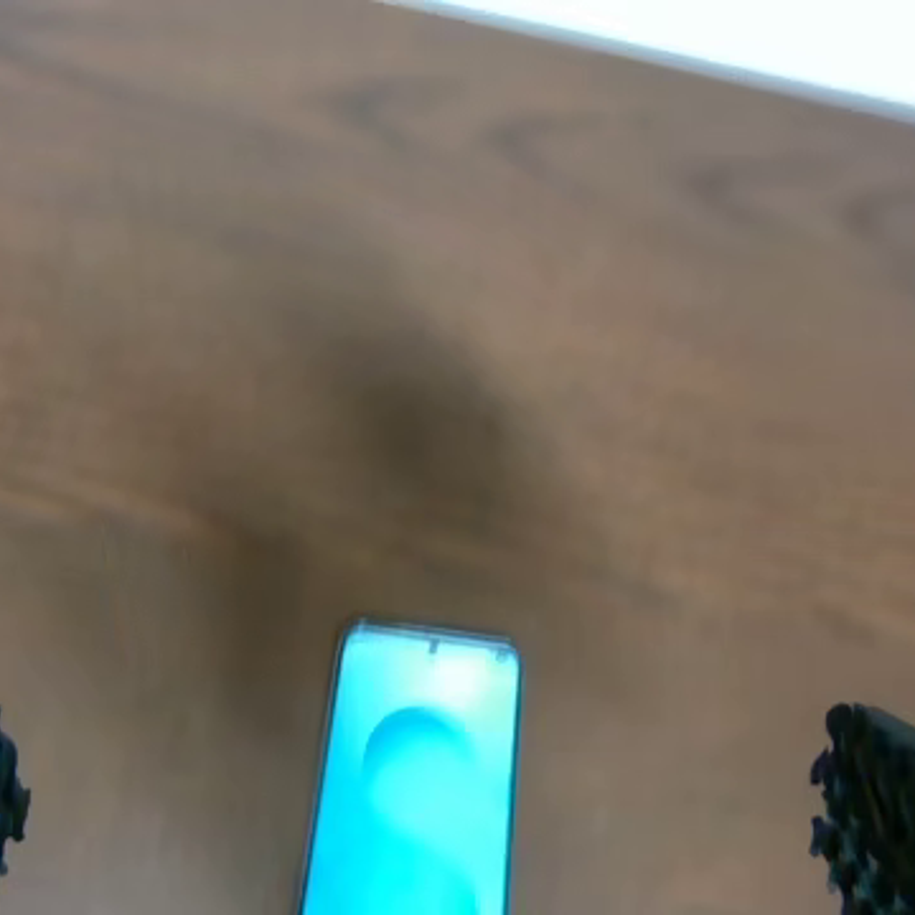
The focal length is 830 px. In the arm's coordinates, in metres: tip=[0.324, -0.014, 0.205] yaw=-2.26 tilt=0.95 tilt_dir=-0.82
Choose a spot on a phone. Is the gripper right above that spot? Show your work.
Phone: at (420, 738)
Spot straight below the gripper: (315, 839)
Gap right in the image ≈ 0.035 m
Gap up in the image ≈ 0.034 m
Image right, in the arm's axes = (cos(yaw), sin(yaw)) = (cos(-2.26), sin(-2.26)) = (-0.636, -0.772)
Image up, in the arm's axes = (-sin(yaw), cos(yaw)) = (0.772, -0.636)
Move = gap right × image right + gap up × image up = 0.035 × (-0.636, -0.772) + 0.034 × (0.772, -0.636) = (0.004, -0.049) m
New position = tip + move = (0.324, -0.014) + (0.004, -0.049) = (0.328, -0.063) m
Distance to move = √(0.004² + (-0.049)²) = 0.049 m
Lined up (within 0.02 m)? 0.049 ≥ 0.02, so no
